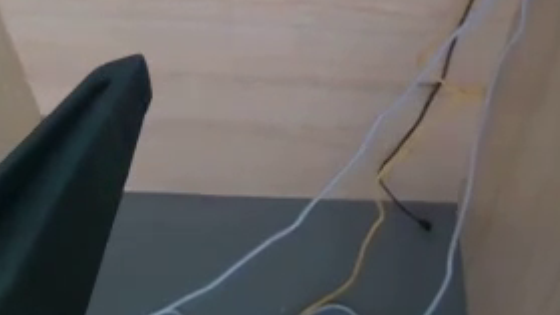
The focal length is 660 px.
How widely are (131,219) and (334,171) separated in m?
0.384

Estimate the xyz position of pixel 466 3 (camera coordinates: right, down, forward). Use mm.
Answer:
(268, -221, 909)

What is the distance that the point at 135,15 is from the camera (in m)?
0.987

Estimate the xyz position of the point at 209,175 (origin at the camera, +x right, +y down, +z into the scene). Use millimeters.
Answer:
(-127, 33, 1272)

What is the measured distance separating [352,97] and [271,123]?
0.154m

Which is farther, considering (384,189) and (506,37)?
(384,189)

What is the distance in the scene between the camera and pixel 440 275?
1.183 m

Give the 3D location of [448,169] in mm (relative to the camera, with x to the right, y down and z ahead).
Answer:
(312, 23, 1194)

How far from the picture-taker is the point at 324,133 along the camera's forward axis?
45.38 inches

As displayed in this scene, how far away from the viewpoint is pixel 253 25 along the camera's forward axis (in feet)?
3.212

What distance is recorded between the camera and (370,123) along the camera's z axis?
1.123m

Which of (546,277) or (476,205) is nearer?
(546,277)

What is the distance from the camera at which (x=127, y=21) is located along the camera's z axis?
99.9 cm

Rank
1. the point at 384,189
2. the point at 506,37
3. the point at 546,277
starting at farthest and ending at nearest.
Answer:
the point at 384,189, the point at 506,37, the point at 546,277

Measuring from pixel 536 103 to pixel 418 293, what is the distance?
48.0 centimetres

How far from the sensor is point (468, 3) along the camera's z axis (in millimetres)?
909

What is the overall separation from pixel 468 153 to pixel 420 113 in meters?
0.140

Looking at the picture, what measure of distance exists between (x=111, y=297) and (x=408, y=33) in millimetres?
676

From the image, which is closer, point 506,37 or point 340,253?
point 506,37

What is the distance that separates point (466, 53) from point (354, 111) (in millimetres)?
220

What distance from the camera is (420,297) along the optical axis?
3.818 feet

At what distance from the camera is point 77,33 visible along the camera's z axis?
40.38 inches

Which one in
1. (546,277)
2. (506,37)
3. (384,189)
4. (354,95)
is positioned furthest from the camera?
(384,189)
